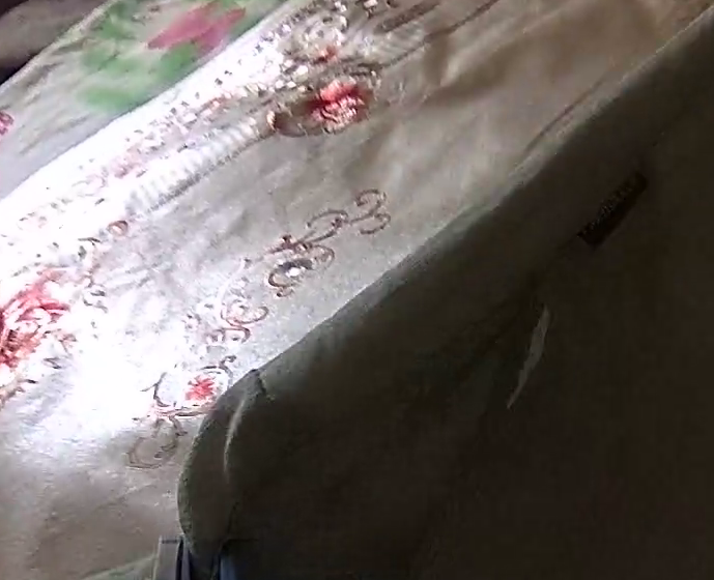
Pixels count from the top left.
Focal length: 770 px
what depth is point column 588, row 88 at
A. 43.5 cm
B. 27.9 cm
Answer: A
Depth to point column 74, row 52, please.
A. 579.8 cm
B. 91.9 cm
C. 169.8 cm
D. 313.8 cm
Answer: B
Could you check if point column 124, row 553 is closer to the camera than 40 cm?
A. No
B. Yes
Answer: B
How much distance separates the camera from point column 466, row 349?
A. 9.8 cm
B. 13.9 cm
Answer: B
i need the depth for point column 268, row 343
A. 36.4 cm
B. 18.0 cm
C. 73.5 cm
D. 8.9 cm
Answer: A
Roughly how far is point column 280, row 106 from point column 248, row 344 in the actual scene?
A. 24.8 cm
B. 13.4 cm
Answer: A
